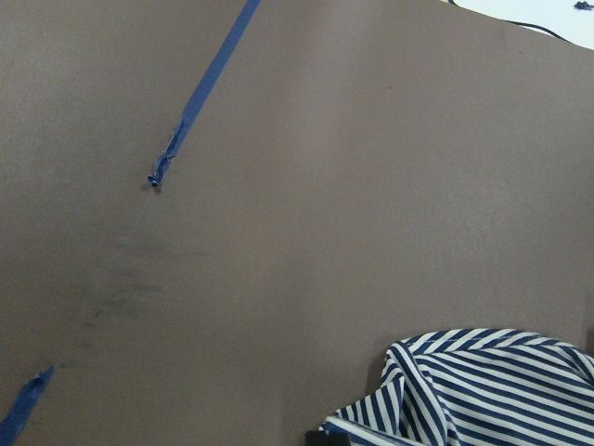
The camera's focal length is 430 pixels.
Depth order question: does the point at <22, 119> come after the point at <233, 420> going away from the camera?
yes
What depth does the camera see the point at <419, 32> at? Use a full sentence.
The camera sees the point at <419, 32> at a depth of 346 millimeters.
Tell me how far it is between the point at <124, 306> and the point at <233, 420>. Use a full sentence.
In the real scene, the point at <124, 306> and the point at <233, 420> are separated by 80 millimeters, point to point.
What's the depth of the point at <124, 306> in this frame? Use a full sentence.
Measured from the camera, the point at <124, 306> is 224 millimeters away.
